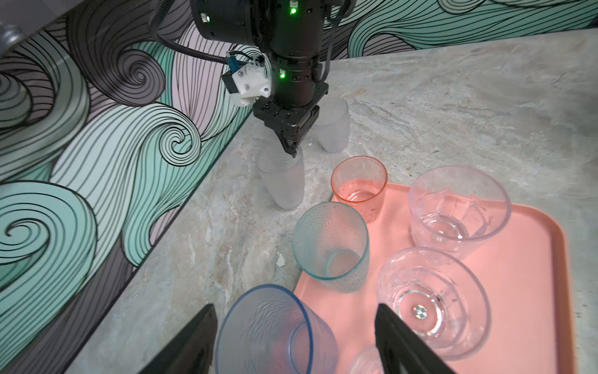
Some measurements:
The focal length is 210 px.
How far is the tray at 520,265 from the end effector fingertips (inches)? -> That's about 11.8 inches.
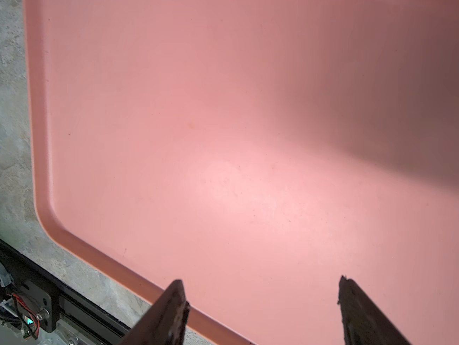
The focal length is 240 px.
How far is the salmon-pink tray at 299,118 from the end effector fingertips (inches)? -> That's about 3.8 inches.
